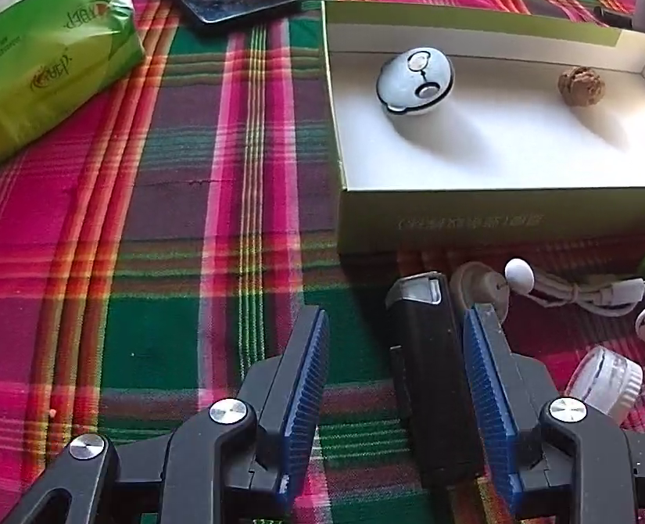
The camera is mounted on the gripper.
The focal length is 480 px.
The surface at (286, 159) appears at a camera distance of 21.5 cm.
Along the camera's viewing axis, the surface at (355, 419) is 15.2 cm out.
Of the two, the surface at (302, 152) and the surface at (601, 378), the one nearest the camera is the surface at (601, 378).
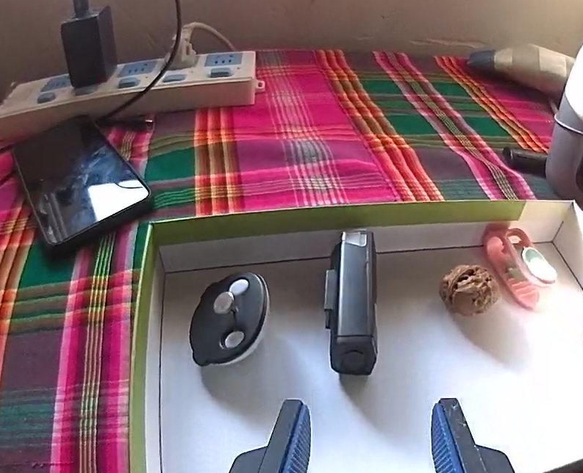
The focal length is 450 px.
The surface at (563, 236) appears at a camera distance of 24.3 cm.
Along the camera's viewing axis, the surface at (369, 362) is 18.1 cm out.
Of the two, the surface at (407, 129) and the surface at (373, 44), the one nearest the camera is the surface at (407, 129).
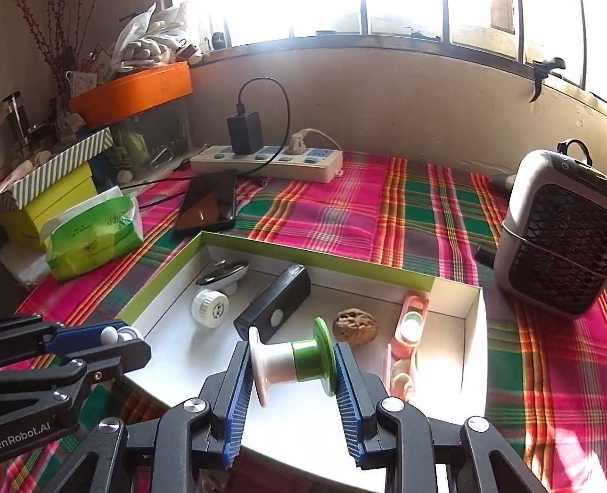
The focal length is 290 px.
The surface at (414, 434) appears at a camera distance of 6.0 cm.
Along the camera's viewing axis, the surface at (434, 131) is 44.5 cm out.
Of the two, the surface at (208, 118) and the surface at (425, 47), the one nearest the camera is the surface at (425, 47).
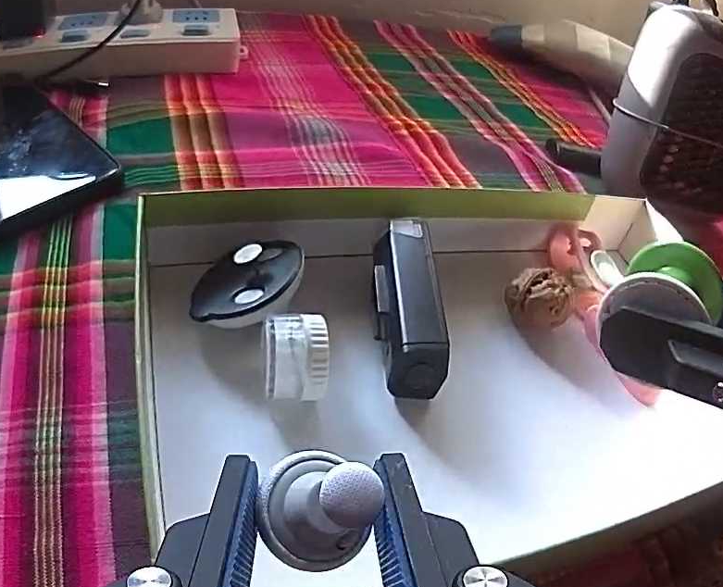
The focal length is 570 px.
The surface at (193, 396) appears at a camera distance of 17.4 cm.
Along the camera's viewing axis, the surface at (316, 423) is 17.8 cm out.
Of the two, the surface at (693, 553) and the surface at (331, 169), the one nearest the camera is the surface at (693, 553).
